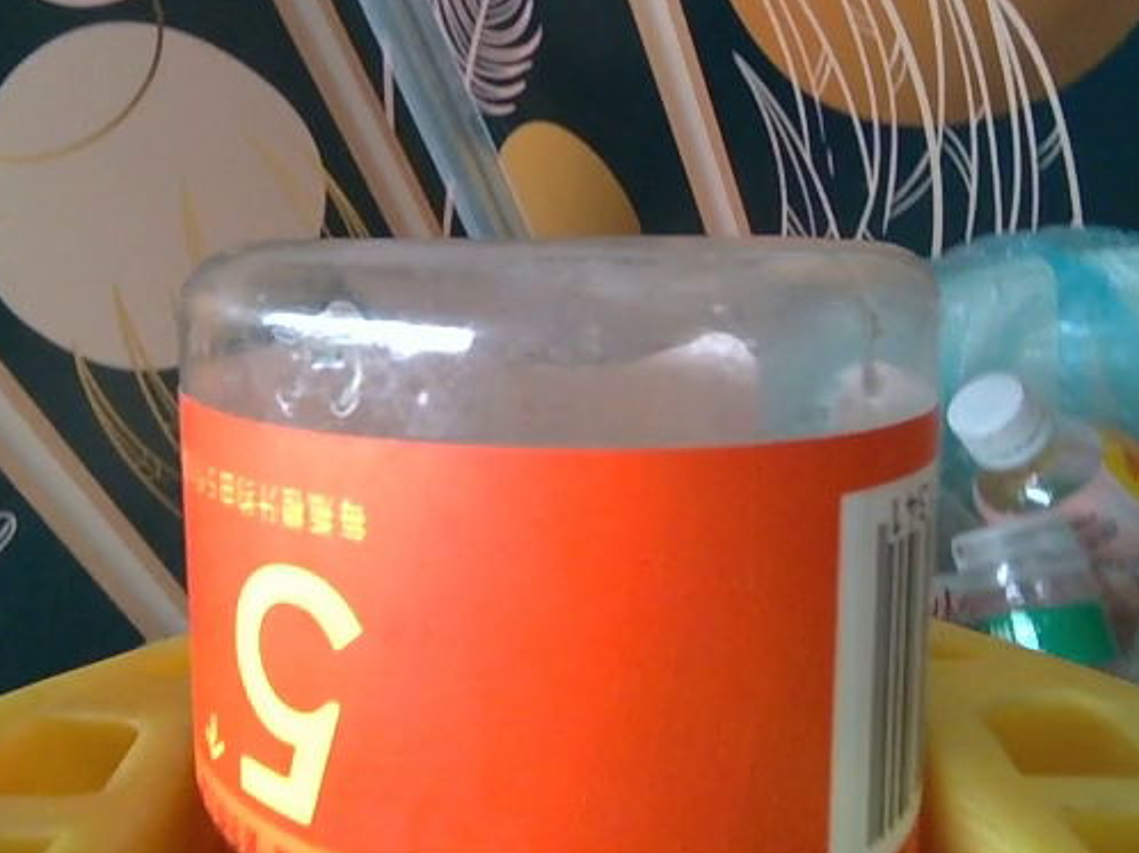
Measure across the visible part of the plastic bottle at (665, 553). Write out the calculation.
True span: about 5.4 cm
Opposite edges: (188, 553), (929, 553)
Apparent span = 929 - 188 = 741 px
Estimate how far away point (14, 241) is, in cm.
61.3
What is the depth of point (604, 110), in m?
0.667
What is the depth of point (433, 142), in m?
0.795
